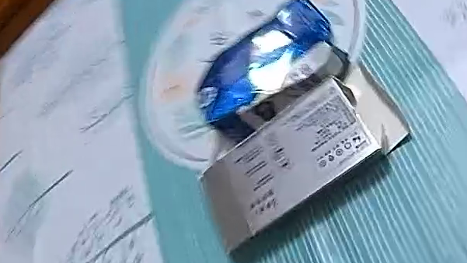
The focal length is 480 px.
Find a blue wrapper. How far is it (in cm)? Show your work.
Pixel: (282, 59)
Edges: (202, 111), (330, 28)
Size in the image = √((330 − 202)² + (111 − 28)²) = 153 px
True size ≈ 9.7 cm
Depth = focal length × true size / size in the image = 480 × 9.7 / 153 = 30.4 cm
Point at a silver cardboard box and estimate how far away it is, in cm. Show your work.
Pixel: (316, 140)
Edges: (210, 208), (357, 114)
Size in the image = √((357 − 210)² + (208 − 114)²) = 174 px
True size ≈ 10.7 cm
Depth = focal length × true size / size in the image = 480 × 10.7 / 174 = 29.5 cm
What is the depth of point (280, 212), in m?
0.269
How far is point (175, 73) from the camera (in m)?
0.393
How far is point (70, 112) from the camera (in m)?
0.455
